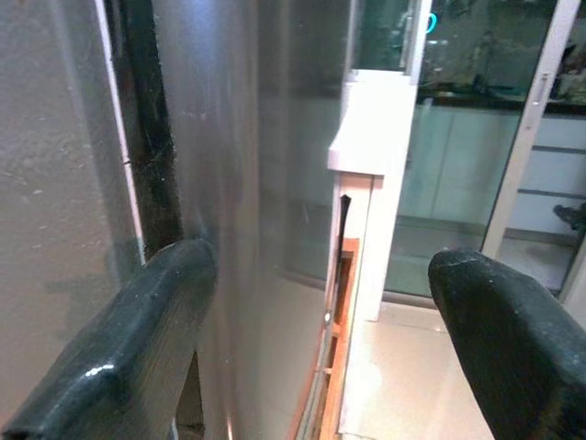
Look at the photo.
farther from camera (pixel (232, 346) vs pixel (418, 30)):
pixel (418, 30)
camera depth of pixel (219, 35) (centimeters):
10.2
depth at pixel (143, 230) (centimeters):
10.3
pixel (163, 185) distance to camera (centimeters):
9.9
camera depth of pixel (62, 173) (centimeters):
9.5
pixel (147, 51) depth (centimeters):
8.7
